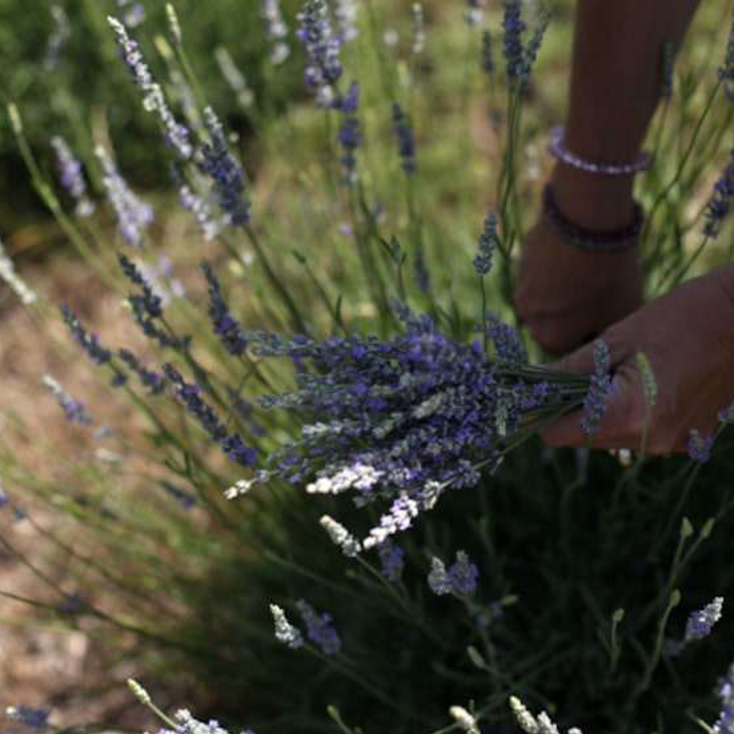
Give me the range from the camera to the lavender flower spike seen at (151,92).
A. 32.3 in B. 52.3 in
A
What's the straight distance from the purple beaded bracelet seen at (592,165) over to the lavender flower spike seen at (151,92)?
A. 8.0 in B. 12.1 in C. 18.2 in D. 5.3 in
B
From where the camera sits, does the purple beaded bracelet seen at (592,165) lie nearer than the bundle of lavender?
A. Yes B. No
B
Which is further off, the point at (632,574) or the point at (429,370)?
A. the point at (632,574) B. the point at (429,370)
A
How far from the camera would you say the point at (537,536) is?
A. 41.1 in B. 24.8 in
A
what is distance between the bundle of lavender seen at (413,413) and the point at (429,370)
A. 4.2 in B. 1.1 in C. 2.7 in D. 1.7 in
B
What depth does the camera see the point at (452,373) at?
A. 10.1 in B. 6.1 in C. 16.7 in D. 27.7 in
D
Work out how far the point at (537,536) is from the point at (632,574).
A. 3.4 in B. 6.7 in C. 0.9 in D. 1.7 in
A
